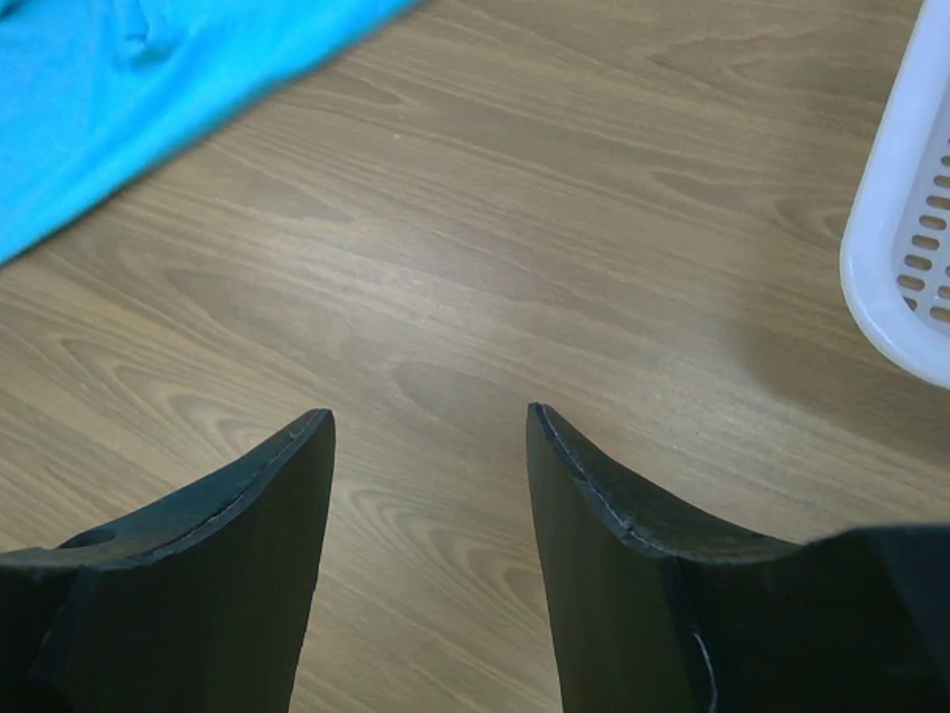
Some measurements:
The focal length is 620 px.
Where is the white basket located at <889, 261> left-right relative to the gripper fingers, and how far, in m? 0.14 metres right.
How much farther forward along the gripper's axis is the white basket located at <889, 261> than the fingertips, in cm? About 5 centimetres.
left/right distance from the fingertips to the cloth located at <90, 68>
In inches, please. 9 inches left.
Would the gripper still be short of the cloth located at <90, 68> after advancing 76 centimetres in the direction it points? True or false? False.
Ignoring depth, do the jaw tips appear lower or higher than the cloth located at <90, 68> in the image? Lower.
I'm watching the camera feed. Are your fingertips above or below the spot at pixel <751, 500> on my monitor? Above.
